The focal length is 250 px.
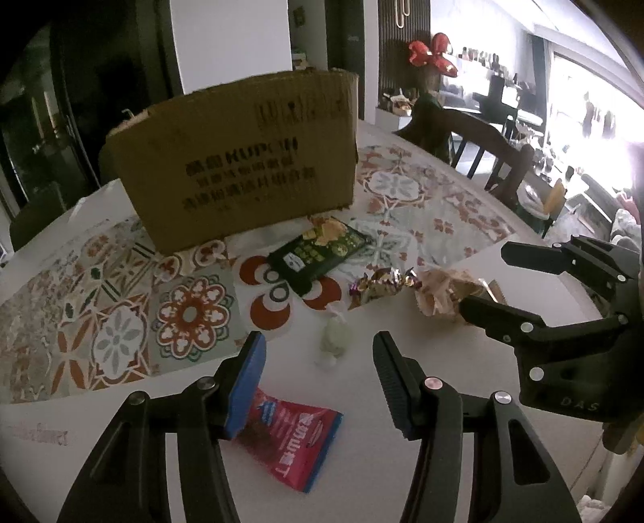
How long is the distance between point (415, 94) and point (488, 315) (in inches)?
107.27

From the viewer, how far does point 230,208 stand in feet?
0.742

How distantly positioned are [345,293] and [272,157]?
0.135 meters

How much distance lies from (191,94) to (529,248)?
388mm

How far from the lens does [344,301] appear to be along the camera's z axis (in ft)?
0.636

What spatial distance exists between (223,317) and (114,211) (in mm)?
378

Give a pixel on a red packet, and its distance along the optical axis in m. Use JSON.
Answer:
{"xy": [294, 439], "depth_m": 0.115}

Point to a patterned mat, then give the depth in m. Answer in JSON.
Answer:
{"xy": [121, 314], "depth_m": 0.191}

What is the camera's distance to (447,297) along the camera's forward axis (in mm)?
154

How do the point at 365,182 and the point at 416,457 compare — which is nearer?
the point at 416,457

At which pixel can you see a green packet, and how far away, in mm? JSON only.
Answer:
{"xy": [318, 254], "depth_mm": 213}

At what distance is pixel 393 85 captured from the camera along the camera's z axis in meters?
1.863

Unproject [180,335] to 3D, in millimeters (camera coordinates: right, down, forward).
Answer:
(-114, 51, 177)

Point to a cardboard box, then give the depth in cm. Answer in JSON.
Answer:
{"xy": [242, 161], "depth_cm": 19.4}

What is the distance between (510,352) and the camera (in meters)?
0.150

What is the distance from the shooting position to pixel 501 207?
0.271 metres

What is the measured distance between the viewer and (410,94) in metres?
1.877

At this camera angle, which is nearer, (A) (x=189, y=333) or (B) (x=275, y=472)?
(B) (x=275, y=472)

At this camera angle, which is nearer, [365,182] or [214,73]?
[365,182]

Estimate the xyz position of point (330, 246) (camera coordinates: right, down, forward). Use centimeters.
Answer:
(1.0, -2.5, 22.0)

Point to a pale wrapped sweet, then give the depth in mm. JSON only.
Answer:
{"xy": [334, 342], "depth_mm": 170}

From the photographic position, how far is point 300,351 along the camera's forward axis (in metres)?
0.168

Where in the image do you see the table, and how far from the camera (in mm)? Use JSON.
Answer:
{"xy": [373, 429], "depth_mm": 129}
